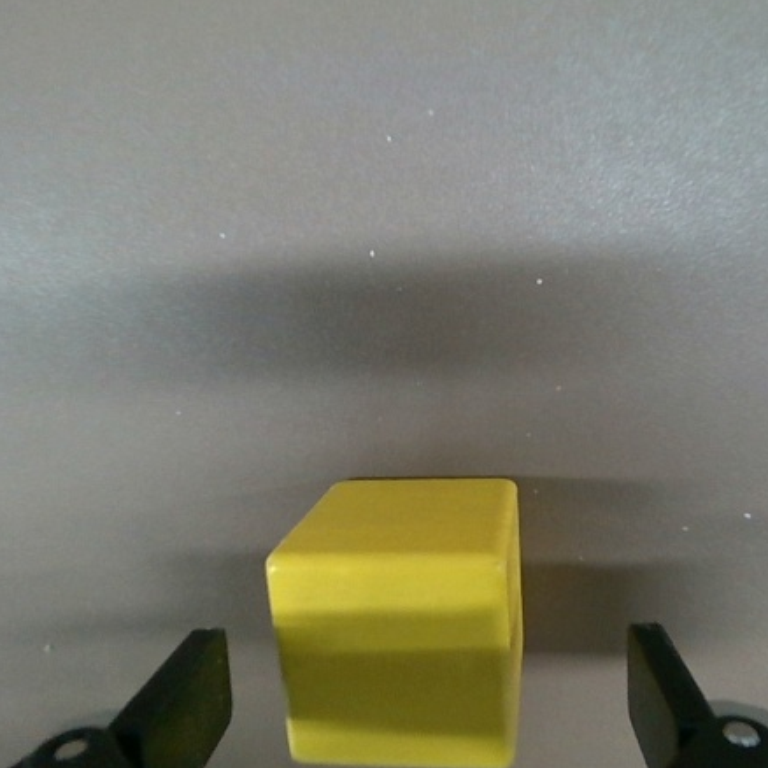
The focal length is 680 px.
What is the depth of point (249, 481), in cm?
19.2
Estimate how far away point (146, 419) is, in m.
0.19
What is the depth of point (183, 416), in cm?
19.0
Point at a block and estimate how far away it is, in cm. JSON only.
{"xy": [393, 586], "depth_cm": 13.9}
